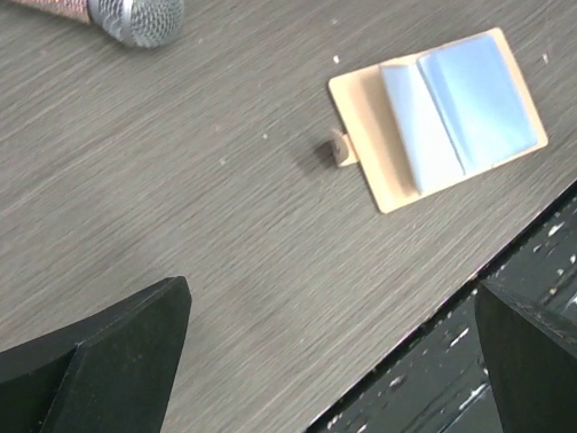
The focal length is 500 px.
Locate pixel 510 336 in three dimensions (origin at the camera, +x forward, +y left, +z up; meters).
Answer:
(0.114, -0.054, -0.029)

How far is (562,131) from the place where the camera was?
15.39 inches

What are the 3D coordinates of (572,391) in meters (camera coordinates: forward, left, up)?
(0.082, -0.051, -0.031)

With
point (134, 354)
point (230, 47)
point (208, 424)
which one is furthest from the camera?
point (230, 47)

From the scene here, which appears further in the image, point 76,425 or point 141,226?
point 141,226

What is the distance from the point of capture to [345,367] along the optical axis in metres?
0.332

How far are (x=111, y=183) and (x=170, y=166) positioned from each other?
3.7 cm

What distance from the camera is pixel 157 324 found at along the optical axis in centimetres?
12.7

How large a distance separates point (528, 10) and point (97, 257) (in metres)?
0.385

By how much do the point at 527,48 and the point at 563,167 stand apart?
0.104m

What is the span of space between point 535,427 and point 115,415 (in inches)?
3.44

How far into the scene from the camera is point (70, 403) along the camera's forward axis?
0.285 ft

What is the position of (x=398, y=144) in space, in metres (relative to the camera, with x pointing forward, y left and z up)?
(0.356, -0.081, 0.052)

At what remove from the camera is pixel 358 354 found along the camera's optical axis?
335 mm

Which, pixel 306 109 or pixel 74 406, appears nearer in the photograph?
pixel 74 406

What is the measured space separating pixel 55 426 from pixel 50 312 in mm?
247

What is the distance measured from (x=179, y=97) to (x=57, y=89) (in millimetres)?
72

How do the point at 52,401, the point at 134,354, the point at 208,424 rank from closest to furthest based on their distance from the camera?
1. the point at 52,401
2. the point at 134,354
3. the point at 208,424

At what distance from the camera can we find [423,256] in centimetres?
35.3

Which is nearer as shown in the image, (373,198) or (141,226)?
(141,226)

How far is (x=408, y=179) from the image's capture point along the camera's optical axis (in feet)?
1.163

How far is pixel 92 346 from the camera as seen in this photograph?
0.095 m

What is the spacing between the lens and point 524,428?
104 mm
